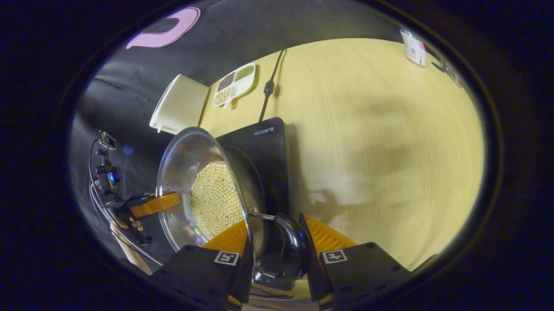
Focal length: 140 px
<question>What is the direct line distance between the spot at pixel (360,218) and the spot at pixel (185,74)? Report lengths in cm.</question>
<answer>Roughly 67.1 centimeters in a straight line.</answer>
<question>Tell me if the spot at pixel (375,151) is beyond 30 centimeters from the camera. True or false?</question>
<answer>false</answer>
<question>Distance of the spot at pixel (369,172) from the lens? Report lengths in cm.</question>
<answer>16.6 centimeters or so.</answer>
<question>Of the spot at pixel (360,218) and the spot at pixel (211,254), which one is farther from the camera?</question>
<answer>The spot at pixel (360,218) is further.</answer>
